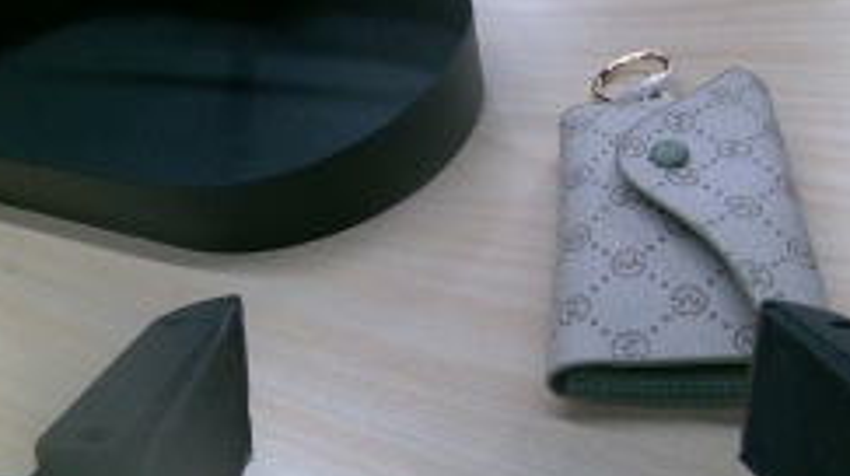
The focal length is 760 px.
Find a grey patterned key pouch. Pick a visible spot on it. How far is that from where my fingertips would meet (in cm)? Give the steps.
Where the fingertips would meet: at (489, 341), depth ≈ 11.2 cm
Grey patterned key pouch: at (683, 246), depth ≈ 18.9 cm
Ahead = object depth - fingertip depth = 18.9 - 11.2 = 7.7 cm
Right of the fingertips ≈ 5.5 cm
Down from the fingertips ≈ -1.9 cm
Straight-line distance = √(ahead² + right² + down²) = √(7.7² + 5.5² + (-1.9)²) = 9.7 cm
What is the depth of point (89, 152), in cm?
31.8
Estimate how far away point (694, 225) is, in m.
0.186
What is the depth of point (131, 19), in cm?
39.6
